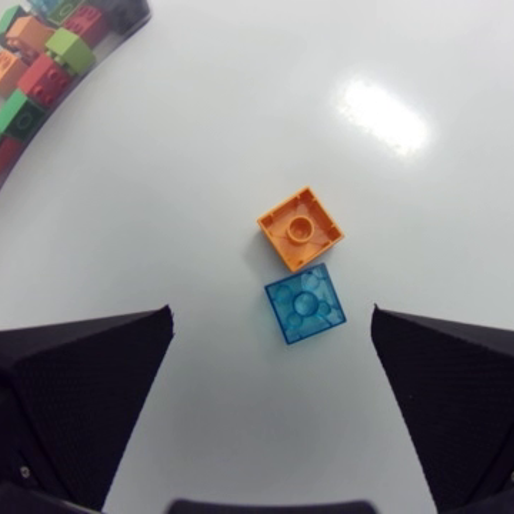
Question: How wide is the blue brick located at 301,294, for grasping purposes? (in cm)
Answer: The blue brick located at 301,294: about 3.1cm.

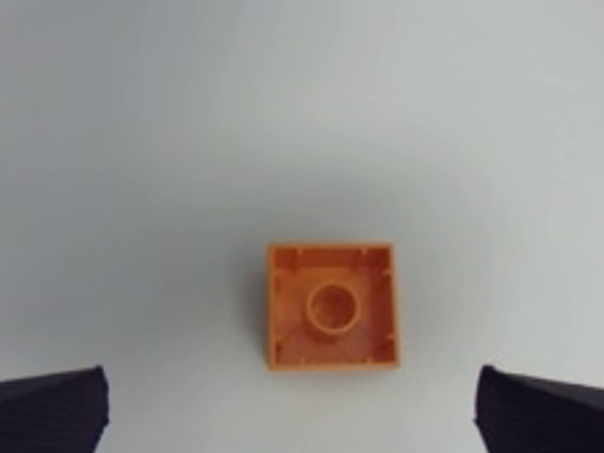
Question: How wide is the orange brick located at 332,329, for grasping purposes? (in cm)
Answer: The orange brick located at 332,329: about 3.2cm.

